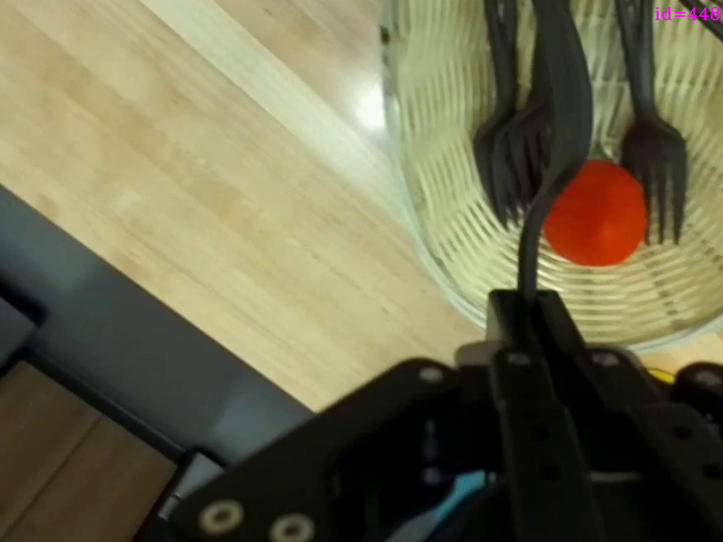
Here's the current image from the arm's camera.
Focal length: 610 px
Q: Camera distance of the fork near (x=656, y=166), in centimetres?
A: approximately 24.2 cm
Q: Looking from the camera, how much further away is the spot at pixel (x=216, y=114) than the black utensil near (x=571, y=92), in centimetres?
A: approximately 17.7 cm
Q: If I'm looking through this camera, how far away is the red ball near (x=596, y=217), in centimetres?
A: approximately 24.0 cm
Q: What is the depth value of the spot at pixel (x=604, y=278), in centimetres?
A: approximately 26.6 cm
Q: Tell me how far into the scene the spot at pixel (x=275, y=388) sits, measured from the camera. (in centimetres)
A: approximately 215.9 cm
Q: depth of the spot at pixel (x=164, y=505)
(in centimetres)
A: approximately 229.4 cm
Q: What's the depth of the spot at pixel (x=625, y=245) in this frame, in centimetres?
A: approximately 24.3 cm
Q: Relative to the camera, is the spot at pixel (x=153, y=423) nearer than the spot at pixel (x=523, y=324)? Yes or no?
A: no
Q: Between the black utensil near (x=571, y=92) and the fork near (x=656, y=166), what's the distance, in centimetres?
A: approximately 12.0 cm
